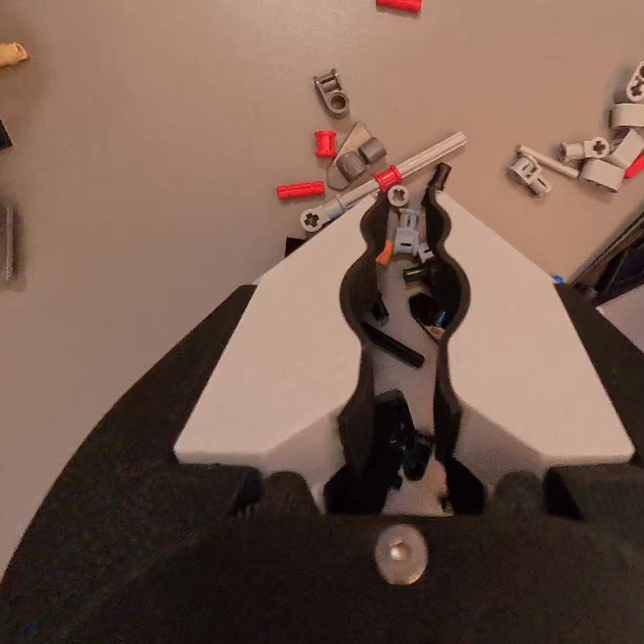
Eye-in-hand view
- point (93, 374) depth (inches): 6.7
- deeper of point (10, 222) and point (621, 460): point (10, 222)
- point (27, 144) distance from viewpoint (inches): 6.1
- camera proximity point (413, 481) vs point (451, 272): point (451, 272)
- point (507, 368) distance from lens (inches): 2.9
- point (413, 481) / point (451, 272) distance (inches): 3.6
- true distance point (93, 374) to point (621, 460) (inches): 6.2
